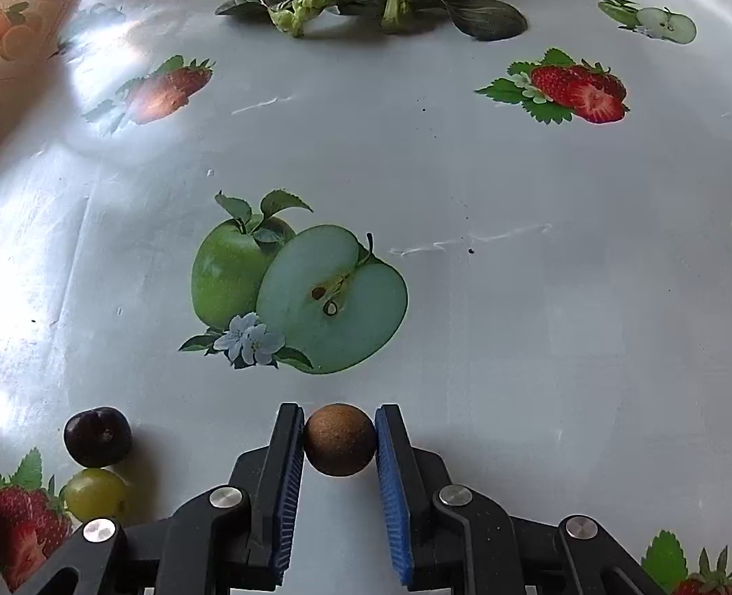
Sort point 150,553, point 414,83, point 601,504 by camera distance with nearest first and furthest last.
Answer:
point 150,553
point 601,504
point 414,83

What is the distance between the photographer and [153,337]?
6.39 inches

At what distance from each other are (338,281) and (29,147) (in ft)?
0.917

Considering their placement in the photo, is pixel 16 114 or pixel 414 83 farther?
pixel 16 114

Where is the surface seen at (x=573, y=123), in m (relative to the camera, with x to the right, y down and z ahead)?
(0.108, -0.090, 0.187)

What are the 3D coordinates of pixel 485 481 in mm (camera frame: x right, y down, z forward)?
(38, 57, 119)

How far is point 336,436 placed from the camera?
105 mm

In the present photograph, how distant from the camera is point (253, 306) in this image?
0.530 ft

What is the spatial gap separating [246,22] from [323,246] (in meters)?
0.210

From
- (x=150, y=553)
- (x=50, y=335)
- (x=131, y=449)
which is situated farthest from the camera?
(x=50, y=335)

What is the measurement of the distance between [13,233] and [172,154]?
0.433ft

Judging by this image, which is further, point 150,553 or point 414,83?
point 414,83

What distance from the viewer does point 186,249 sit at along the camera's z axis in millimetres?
177

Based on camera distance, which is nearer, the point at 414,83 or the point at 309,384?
the point at 309,384

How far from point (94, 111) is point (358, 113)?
18.9 centimetres

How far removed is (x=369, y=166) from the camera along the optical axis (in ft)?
0.610

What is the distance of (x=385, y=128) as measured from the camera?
19.6 cm

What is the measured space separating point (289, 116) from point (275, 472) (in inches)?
7.14

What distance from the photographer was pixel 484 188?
0.175 m

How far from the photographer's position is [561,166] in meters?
0.176

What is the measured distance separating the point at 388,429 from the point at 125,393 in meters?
0.116

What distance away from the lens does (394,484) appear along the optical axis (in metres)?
0.082

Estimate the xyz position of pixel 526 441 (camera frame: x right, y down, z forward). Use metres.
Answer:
(0.052, 0.045, 0.123)
